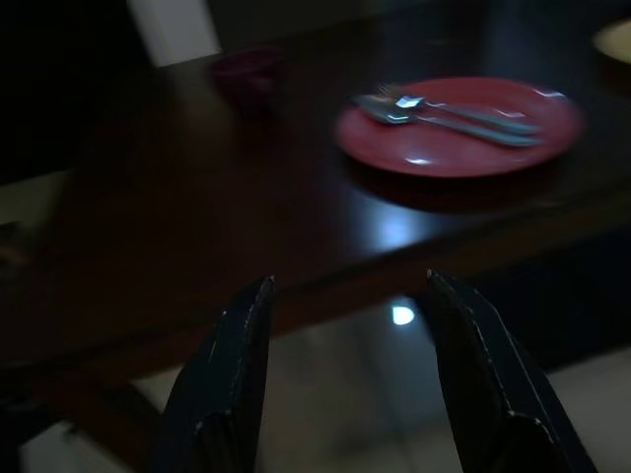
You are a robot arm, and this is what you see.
Work out how far the spot at pixel (434,233) is from the camera's viewpoint.
[A] 27.9 inches
[B] 17.1 inches
[C] 10.5 inches
[D] 6.5 inches
C
Tell me the depth offset from the spot at pixel (334,301) to the spot at pixel (367,414).
[A] 22.2 inches
[B] 15.0 inches
[C] 10.2 inches
A
The spot at pixel (346,370) — depth?
[A] 36.5 inches
[B] 16.8 inches
A
Is the spot at pixel (575,146) located more distant from the camera compared to the spot at pixel (147,20)?
[A] No
[B] Yes
A
Camera-to-spot at pixel (358,164) range?
[A] 28.1 inches
[B] 3.4 inches
[C] 13.9 inches
[D] 6.8 inches
C
